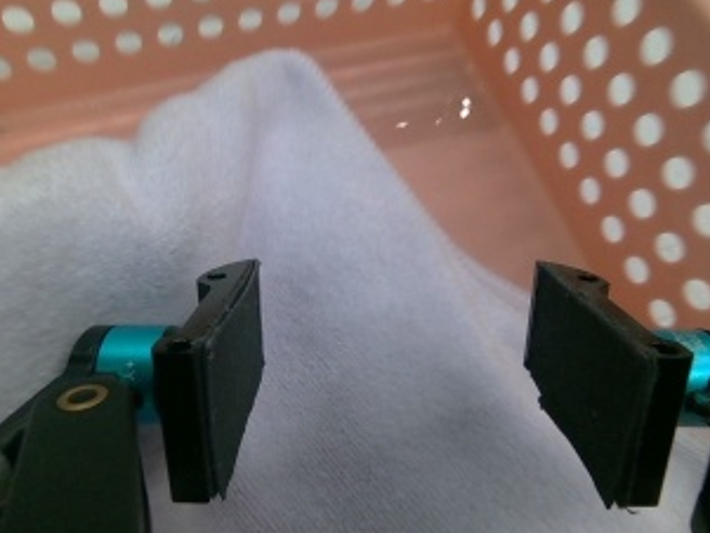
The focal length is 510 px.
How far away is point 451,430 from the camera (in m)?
0.150

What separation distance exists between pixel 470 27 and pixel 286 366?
6.23 inches

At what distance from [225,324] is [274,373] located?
0.082m

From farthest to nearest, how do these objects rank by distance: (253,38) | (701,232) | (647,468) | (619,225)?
1. (253,38)
2. (619,225)
3. (701,232)
4. (647,468)

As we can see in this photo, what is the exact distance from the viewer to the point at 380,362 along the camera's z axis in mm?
156

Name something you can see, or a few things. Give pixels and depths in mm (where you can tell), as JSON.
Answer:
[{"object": "towel", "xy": [83, 227]}, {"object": "perforated basket", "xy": [673, 168], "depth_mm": 148}]

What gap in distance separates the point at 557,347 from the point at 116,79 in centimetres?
18.6

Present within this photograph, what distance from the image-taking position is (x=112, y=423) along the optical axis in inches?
2.44

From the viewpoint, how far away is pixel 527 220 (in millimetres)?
194

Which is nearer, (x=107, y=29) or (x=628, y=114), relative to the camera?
(x=628, y=114)

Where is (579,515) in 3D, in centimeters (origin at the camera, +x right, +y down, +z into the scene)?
(6.3, 7.0, 14.3)

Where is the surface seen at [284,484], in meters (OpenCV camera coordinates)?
(-0.020, 0.063, 0.146)

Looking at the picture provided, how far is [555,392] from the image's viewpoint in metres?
0.093

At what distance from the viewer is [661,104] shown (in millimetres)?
146

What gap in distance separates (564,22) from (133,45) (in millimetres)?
152

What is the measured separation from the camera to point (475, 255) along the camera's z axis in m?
0.186

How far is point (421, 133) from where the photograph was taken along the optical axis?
0.206 m

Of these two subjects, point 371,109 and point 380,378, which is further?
point 371,109
